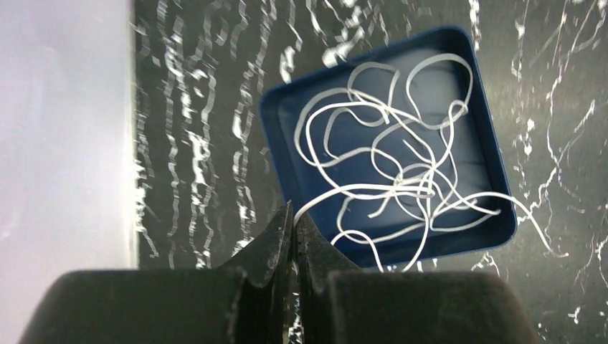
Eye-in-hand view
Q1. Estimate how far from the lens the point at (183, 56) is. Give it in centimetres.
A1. approx. 36.5 centimetres

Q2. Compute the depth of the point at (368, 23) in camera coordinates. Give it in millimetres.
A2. approx. 302 millimetres

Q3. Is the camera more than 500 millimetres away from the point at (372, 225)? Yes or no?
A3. no

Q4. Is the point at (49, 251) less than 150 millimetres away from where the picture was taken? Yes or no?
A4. no

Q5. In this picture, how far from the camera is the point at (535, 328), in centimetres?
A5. approx. 30.0 centimetres

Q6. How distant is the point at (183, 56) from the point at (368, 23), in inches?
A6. approx. 8.4 inches

